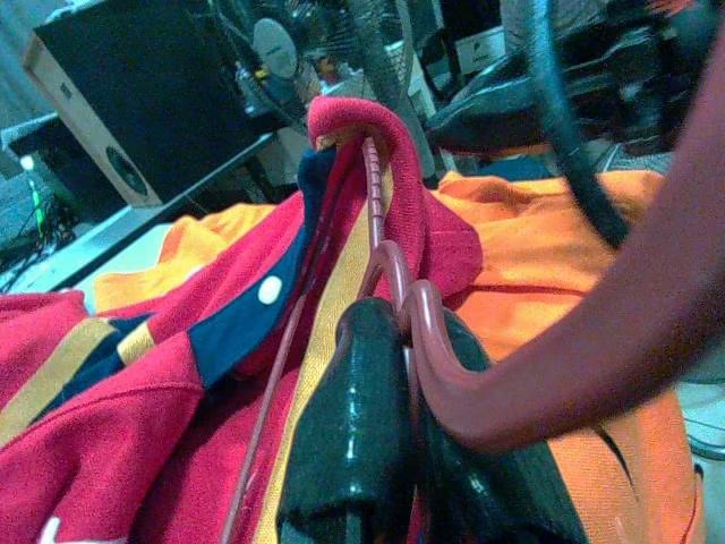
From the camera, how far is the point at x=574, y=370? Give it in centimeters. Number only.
4.9
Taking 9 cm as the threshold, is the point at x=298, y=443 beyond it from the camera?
no
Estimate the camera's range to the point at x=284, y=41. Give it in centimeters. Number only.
77.3
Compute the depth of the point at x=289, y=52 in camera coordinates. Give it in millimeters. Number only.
783
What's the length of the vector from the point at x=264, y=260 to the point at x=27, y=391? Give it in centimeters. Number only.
17.5
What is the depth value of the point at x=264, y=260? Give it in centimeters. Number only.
22.3
